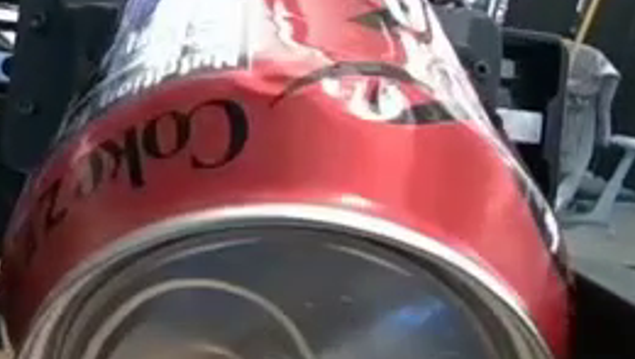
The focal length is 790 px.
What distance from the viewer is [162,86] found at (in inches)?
3.51

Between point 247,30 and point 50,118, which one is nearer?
point 247,30

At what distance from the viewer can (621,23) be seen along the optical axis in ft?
15.598

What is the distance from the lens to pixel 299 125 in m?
0.084

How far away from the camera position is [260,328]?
8.6 cm

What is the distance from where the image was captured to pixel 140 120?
87mm

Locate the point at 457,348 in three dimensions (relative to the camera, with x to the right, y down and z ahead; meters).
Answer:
(0.014, 0.017, 0.088)

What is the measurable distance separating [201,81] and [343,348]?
3.2cm

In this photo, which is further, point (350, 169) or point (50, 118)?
point (50, 118)

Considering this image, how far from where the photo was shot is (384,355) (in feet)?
0.289

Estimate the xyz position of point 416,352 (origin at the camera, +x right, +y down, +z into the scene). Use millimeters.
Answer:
(10, 18, 88)

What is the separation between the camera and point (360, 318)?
86 mm

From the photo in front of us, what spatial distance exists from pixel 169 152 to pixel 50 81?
0.472ft

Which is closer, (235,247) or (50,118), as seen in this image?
(235,247)

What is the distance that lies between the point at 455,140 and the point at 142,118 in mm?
34

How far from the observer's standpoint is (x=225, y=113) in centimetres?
8.5

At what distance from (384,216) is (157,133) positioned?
0.084 ft

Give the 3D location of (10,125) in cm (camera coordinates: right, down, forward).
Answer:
(-8.7, -1.5, 21.5)

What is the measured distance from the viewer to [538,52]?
262 mm

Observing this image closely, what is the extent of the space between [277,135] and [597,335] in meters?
0.045
